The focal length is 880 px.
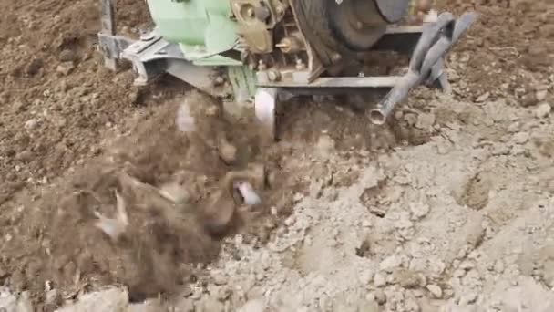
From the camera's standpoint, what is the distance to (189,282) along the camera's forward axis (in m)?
2.78

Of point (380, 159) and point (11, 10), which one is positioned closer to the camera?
point (380, 159)

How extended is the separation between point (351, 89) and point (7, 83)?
1.61 metres

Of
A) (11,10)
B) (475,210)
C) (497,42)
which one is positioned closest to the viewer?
(475,210)

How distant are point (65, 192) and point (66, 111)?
56cm

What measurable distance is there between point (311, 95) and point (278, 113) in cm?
14

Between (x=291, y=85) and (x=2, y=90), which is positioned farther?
(x=2, y=90)

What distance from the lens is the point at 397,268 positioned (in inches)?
105

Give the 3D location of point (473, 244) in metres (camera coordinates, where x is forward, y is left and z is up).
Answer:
(2.72, -0.61, -0.27)

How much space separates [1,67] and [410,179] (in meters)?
1.93

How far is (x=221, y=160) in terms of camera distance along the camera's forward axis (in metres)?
3.09

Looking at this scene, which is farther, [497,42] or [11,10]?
[11,10]

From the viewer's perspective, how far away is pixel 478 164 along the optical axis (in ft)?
9.71

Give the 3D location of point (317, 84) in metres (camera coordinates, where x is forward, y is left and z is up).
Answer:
(2.92, -0.13, 0.24)

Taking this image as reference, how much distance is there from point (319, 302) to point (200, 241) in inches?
18.0

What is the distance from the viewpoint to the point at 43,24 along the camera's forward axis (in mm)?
4008

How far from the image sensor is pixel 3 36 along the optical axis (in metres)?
4.02

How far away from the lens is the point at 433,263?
105 inches

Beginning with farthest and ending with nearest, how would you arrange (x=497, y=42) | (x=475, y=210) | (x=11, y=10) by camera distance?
(x=11, y=10) → (x=497, y=42) → (x=475, y=210)

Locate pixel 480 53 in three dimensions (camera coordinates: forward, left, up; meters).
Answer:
(3.45, -0.80, 0.40)

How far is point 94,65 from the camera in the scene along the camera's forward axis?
12.4 feet

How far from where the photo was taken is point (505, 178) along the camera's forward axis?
2.90 meters

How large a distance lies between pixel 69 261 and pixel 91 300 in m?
0.20
